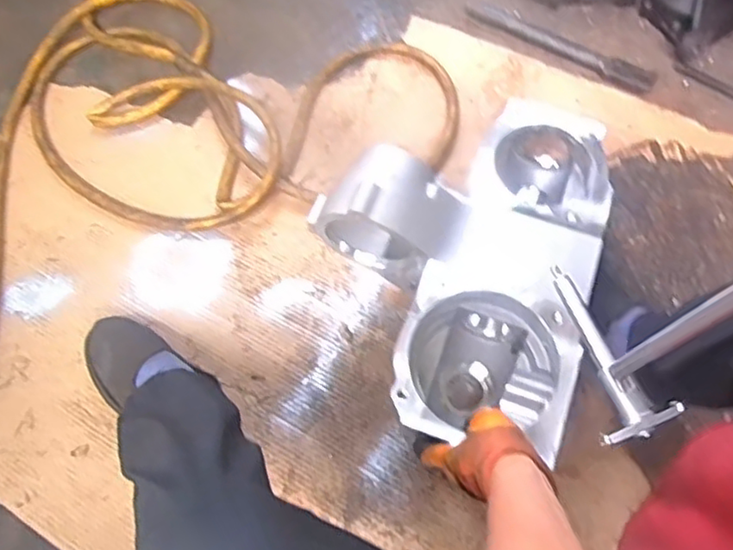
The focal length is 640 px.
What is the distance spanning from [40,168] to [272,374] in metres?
0.534

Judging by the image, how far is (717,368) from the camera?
644 millimetres

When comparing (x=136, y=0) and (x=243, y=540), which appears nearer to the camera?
(x=243, y=540)

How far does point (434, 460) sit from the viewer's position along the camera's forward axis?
664 millimetres

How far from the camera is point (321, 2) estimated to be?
3.989ft

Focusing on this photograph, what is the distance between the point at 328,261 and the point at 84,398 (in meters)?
0.382

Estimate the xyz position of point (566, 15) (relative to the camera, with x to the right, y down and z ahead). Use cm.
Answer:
(34.5, -44.8, 111.1)

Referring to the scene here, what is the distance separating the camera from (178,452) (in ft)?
1.776

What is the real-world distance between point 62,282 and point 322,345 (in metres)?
0.396

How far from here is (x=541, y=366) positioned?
2.418ft

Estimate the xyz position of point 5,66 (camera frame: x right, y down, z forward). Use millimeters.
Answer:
(-661, -381, 1177)

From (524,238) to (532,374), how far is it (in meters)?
0.161

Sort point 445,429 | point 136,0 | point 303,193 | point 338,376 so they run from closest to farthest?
1. point 445,429
2. point 338,376
3. point 303,193
4. point 136,0

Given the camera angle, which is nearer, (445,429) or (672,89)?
(445,429)

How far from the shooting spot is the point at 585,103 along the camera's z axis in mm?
1029

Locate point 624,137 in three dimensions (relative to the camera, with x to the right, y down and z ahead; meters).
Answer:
(0.408, -0.217, 1.014)

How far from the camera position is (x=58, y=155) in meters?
1.056

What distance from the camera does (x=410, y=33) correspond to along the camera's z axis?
3.733 ft

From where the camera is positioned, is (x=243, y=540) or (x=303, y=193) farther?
(x=303, y=193)

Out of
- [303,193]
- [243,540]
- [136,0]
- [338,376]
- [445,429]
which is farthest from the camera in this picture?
[136,0]

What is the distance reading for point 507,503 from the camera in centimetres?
49.8

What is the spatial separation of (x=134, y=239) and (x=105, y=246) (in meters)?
0.043

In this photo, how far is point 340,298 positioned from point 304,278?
6.0 centimetres
